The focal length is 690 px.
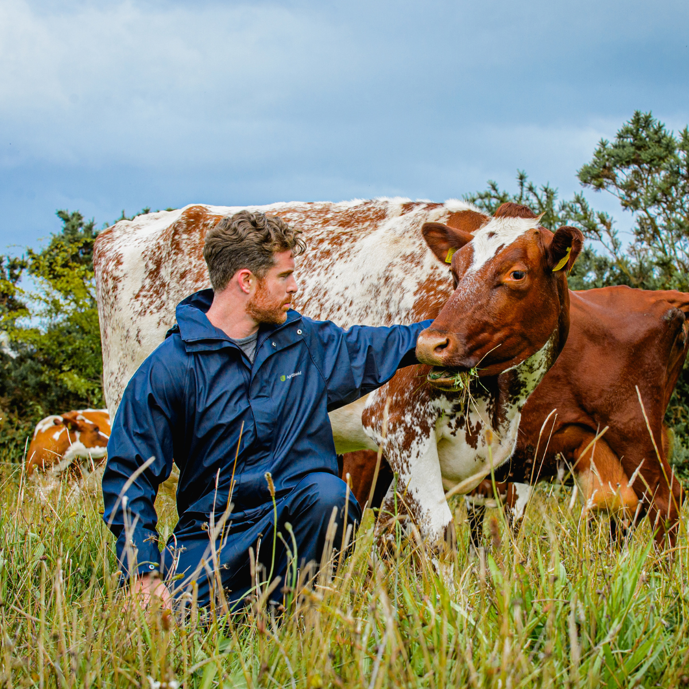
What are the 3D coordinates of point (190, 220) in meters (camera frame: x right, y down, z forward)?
(-1.40, -1.12, 6.24)

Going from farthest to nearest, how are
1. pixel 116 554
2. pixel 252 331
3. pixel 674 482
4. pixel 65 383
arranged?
pixel 65 383, pixel 674 482, pixel 252 331, pixel 116 554

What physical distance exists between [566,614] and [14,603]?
7.02 feet

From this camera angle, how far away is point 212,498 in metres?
2.91

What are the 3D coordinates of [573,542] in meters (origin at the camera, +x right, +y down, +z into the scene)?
(1.06, 0.91, 3.17)

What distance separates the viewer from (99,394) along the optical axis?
14.6m

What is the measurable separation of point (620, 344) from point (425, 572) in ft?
12.6

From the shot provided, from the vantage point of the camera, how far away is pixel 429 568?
8.13 feet

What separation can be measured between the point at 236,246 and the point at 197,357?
575 mm

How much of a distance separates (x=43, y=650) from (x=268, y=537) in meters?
1.07

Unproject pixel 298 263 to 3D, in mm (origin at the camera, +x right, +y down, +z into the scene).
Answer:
(-370, -645, 5512)

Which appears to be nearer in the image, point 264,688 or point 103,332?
point 264,688

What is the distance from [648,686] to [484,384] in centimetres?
223

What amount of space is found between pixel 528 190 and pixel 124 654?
35.1ft

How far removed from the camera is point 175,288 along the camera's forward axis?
19.6 feet

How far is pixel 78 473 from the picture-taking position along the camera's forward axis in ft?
31.5

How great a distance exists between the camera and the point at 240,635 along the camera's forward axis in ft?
8.09

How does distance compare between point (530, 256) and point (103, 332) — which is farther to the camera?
point (103, 332)

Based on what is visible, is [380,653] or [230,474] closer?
[380,653]

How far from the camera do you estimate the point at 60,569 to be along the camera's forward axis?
1878 millimetres

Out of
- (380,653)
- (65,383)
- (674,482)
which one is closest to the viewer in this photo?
(380,653)

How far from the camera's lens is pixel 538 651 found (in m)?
2.00

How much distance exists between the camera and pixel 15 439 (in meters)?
13.7
